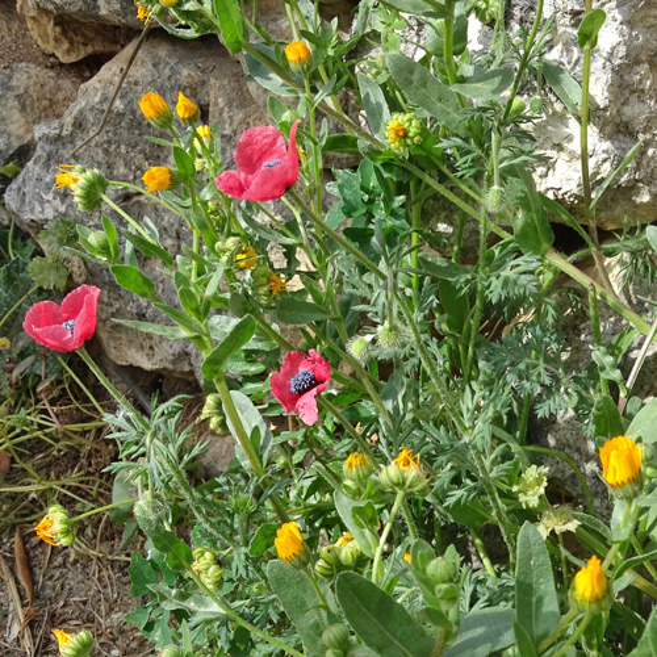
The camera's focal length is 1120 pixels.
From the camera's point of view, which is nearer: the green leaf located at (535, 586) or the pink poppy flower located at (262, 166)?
The green leaf.
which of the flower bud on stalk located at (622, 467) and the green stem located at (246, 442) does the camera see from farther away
The green stem.
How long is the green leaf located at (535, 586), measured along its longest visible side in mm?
~73 mm.
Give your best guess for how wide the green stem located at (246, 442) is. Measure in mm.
~7 mm.
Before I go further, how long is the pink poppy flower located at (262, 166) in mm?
~69 mm.
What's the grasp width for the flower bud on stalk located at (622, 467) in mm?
~23 mm.
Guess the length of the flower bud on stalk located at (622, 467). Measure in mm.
~37 mm.
